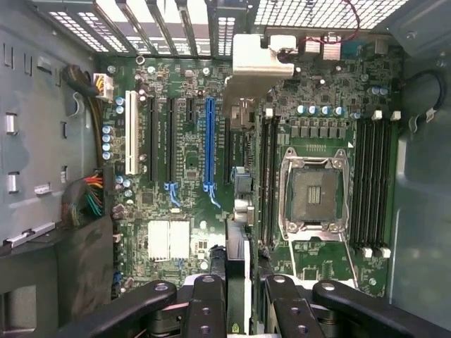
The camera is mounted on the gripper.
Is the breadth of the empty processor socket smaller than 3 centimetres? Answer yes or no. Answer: no
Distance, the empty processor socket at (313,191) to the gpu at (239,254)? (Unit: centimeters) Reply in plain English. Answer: The straight-line distance between the empty processor socket and the gpu is 19.6 centimetres.
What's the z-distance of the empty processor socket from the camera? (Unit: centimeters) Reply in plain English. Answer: The estimated depth of the empty processor socket from the camera is 30.5 centimetres.
